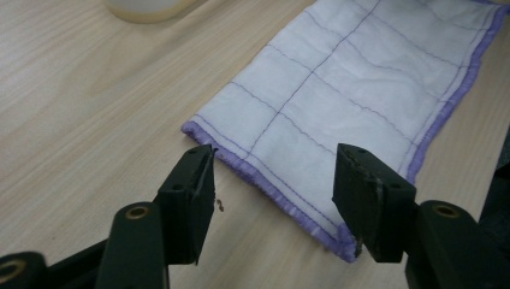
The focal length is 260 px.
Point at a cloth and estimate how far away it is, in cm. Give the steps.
Location: (336, 108)
Edge pixels: (285, 26), (432, 139)
Apparent span = sqrt((432 - 285)^2 + (139 - 26)^2) = 185 px
Actual span ≈ 13.5 cm
Depth = focal length * actual span / apparent span = 260 * 13.5 / 185 = 19.0 cm
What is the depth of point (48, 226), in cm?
13.3
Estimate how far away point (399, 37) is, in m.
0.223
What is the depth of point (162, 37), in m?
0.198
